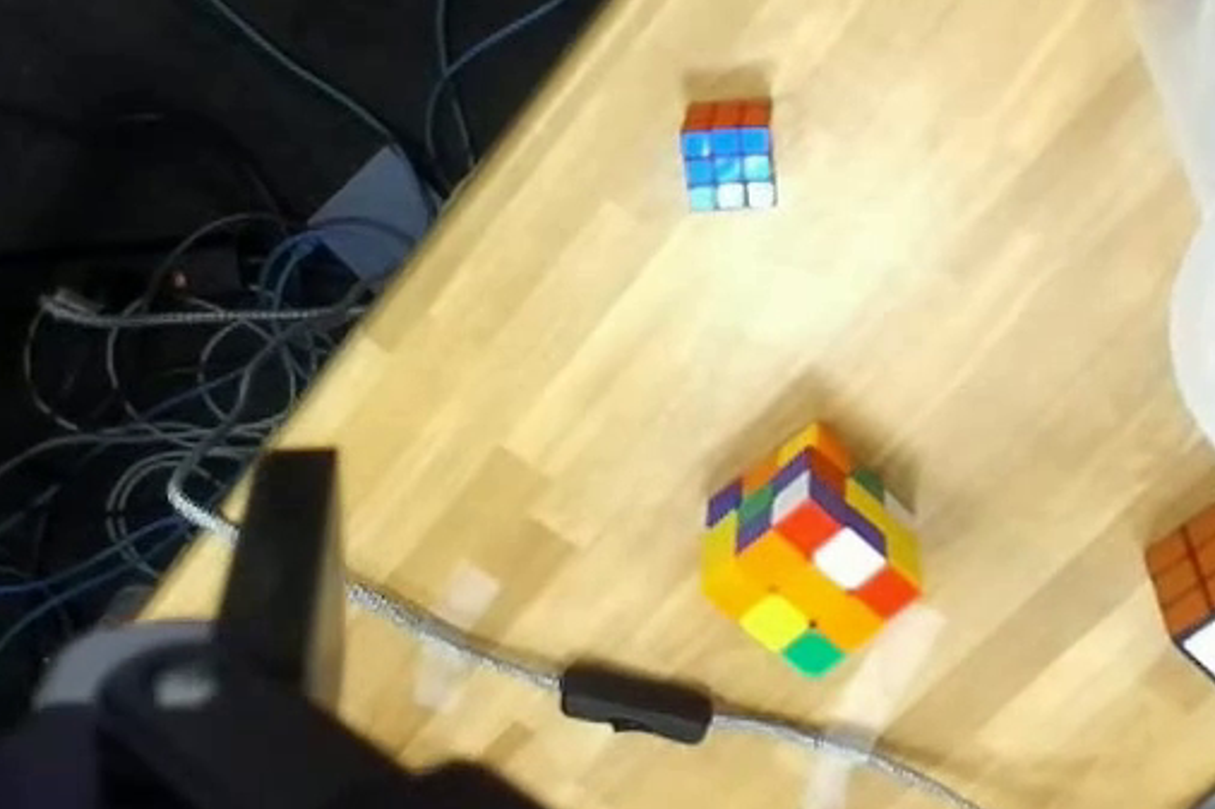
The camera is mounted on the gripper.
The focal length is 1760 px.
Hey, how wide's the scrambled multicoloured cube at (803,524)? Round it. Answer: 8 centimetres
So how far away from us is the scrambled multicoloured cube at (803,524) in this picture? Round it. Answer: 61 centimetres
